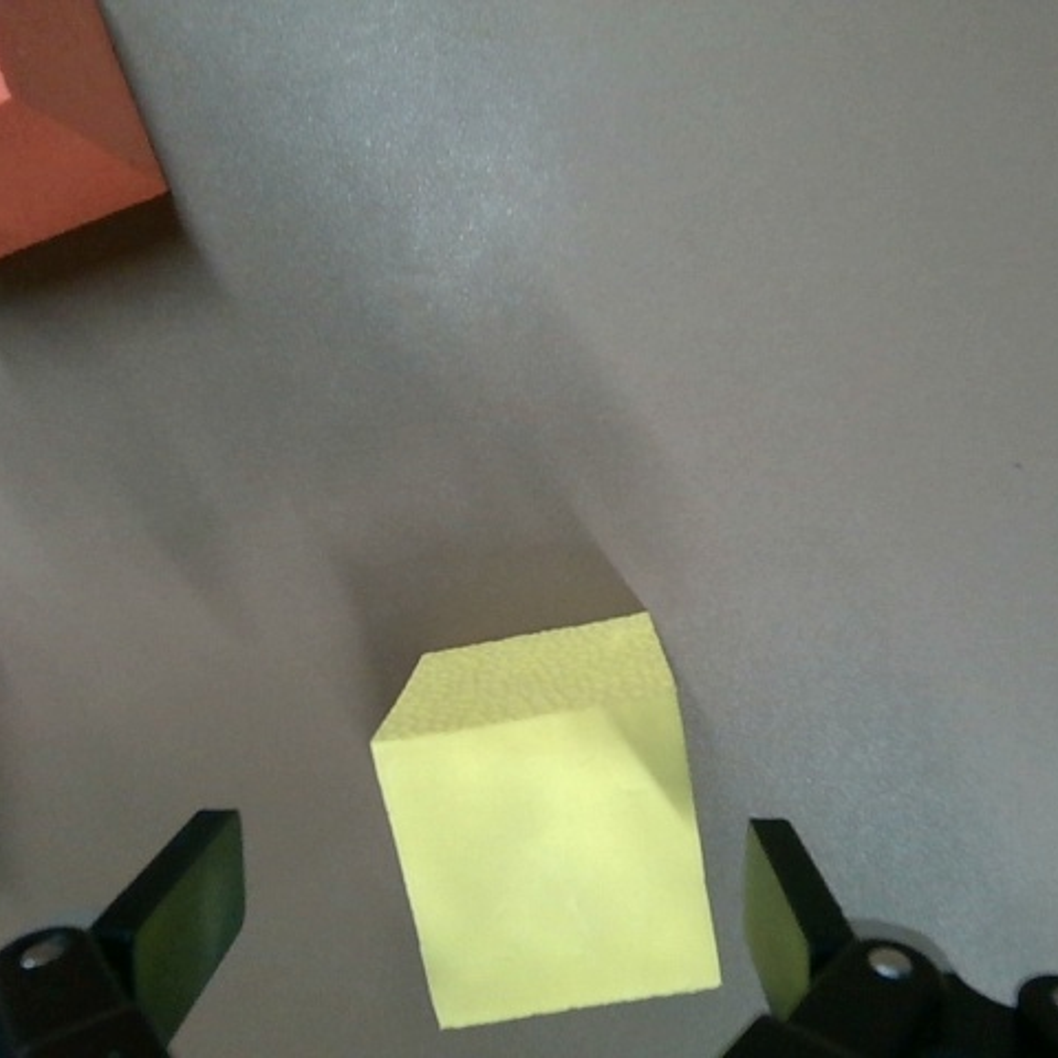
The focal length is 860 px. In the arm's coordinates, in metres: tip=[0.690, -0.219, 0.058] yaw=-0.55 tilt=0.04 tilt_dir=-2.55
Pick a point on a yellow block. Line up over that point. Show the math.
Yellow block: at (530, 750)
Spot straight below the gripper: (495, 859)
Gap right in the picture ≈ 0.007 m
Gap up in the picture ≈ 0.022 m
Picture right, in the arm's axes = (cos(yaw), sin(yaw)) = (cos(-0.55), sin(-0.55)) = (0.853, -0.523)
Picture up, in the arm's axes = (-sin(yaw), cos(yaw)) = (0.523, 0.853)
Move = gap right × picture right + gap up × picture up = 0.007 × (0.853, -0.523) + 0.022 × (0.523, 0.853) = (0.017, 0.015) m
Goal = tip + move = (0.690, -0.219) + (0.017, 0.015) = (0.707, -0.204) m
Distance to move = √(0.017² + 0.015²) = 0.023 m
Already lined up (within 0.02 m)? 0.023 ≥ 0.02, so no
